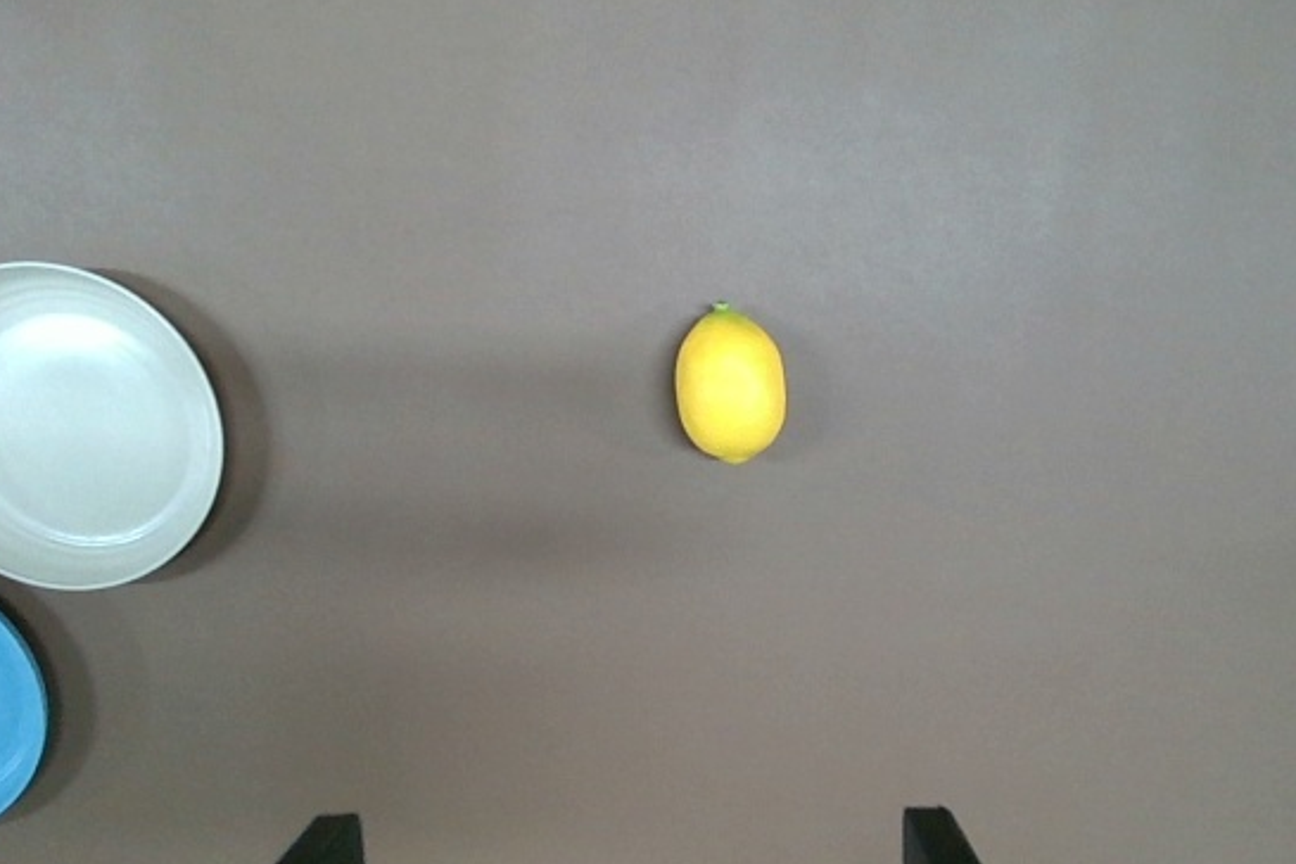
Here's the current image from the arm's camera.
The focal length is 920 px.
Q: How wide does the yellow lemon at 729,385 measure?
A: 0.065 metres
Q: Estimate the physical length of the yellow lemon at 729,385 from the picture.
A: 0.091 metres
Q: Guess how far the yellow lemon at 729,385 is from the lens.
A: 0.511 metres
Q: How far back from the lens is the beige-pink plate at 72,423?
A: 0.548 metres
